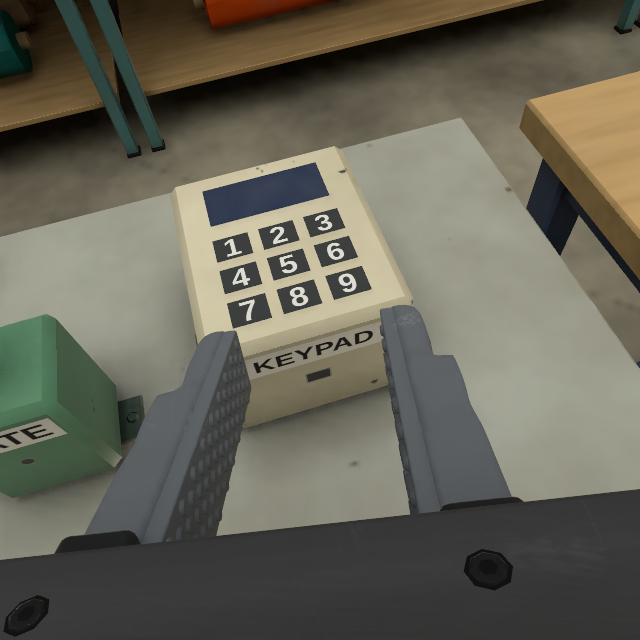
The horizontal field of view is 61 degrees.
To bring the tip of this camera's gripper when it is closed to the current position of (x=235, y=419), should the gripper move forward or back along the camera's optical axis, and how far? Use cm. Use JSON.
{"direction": "back", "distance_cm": 1.9}

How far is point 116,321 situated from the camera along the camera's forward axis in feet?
1.264

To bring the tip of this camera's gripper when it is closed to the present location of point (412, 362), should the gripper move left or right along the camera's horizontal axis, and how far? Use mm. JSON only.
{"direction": "right", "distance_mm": 22}

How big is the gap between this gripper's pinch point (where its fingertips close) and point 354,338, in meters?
0.126

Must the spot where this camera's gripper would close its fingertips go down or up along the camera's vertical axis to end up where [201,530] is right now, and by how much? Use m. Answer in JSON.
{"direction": "down", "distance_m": 0.031}

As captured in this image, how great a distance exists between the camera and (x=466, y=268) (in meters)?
0.386

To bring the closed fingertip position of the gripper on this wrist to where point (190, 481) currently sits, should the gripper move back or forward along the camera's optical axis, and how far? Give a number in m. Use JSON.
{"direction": "back", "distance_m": 0.053}

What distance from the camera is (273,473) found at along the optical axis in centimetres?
31.6

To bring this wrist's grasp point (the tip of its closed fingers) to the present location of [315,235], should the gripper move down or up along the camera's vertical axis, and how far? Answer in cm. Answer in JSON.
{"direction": "up", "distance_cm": 5.4}

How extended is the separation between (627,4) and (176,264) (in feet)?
7.118

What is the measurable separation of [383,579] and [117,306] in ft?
1.219

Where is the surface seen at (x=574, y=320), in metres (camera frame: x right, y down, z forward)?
(0.168, 0.000, 0.356)

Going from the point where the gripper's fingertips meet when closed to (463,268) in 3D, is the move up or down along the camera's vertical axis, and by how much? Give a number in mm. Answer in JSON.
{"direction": "up", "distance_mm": 45}

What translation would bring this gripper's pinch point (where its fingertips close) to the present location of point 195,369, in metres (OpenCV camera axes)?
(-0.029, 0.004, -0.021)

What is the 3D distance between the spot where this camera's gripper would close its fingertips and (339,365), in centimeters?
14.6

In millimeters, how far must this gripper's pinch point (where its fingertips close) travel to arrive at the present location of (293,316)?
115

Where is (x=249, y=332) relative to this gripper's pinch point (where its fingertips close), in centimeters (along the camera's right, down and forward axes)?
(-3.3, -0.2, 11.1)

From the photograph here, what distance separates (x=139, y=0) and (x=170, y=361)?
210.5 centimetres

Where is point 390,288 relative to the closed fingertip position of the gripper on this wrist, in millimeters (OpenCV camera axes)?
(37, -24, 119)

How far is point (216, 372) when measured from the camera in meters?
0.129
